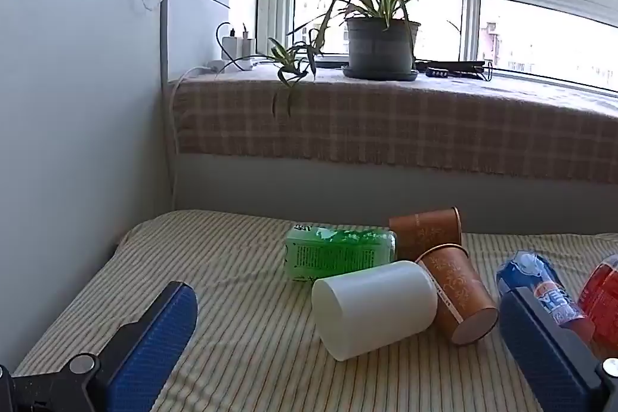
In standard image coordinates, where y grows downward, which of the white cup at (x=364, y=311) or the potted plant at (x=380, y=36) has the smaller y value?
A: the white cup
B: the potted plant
B
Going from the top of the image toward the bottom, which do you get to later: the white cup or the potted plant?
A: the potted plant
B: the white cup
B
